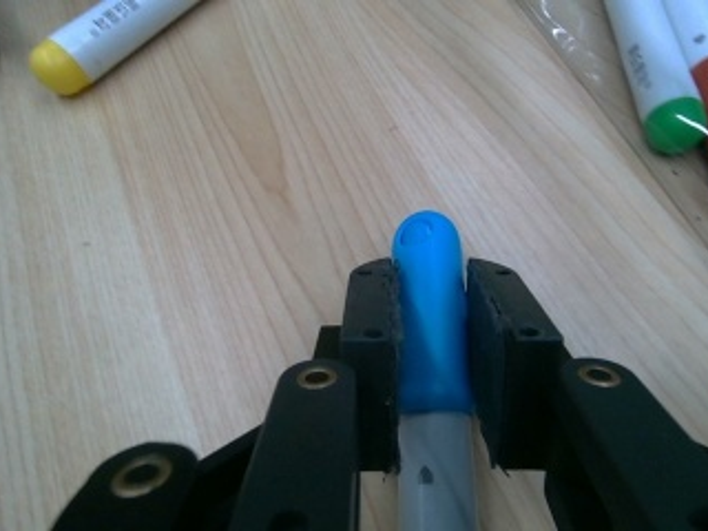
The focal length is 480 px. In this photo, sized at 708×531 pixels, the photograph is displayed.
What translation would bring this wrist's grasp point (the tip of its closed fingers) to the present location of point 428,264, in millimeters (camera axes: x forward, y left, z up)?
(-18, 3, 7)

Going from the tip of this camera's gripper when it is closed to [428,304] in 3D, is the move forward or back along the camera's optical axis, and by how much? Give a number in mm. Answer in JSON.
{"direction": "back", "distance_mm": 21}

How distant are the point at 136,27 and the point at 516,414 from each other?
0.158m

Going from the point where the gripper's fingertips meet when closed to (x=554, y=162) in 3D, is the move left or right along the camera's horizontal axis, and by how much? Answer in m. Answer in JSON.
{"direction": "right", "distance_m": 0.040}

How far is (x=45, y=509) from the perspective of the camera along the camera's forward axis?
101 millimetres

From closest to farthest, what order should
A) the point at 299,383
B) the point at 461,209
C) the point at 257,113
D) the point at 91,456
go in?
the point at 299,383 < the point at 91,456 < the point at 461,209 < the point at 257,113

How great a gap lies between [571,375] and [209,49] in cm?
15.3

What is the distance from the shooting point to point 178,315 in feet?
0.389

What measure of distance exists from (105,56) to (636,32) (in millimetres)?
161

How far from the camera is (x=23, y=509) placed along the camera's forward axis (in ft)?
0.332

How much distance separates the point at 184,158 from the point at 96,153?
2.6cm

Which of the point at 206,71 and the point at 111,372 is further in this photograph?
the point at 206,71

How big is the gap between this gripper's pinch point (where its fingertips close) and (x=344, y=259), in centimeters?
2.4

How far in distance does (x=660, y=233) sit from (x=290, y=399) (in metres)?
0.109

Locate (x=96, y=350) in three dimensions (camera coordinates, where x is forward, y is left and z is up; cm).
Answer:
(11.6, 5.9, -2.0)

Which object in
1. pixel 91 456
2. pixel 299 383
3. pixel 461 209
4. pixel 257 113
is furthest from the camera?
pixel 257 113

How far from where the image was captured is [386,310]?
0.077 metres

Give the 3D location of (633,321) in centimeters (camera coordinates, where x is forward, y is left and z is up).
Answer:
(11.0, -6.7, -1.4)

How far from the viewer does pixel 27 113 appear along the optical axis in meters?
0.154

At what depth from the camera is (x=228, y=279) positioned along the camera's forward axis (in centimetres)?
12.2

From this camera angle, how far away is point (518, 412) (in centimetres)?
7.0

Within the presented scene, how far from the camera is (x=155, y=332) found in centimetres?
11.7

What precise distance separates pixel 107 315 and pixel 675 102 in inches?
6.15

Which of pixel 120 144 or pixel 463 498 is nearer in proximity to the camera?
pixel 463 498

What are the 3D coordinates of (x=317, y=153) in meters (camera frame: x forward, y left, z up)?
(0.139, 0.010, 0.032)

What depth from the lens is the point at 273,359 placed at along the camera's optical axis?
0.369ft

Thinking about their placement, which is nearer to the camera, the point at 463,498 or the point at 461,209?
the point at 463,498
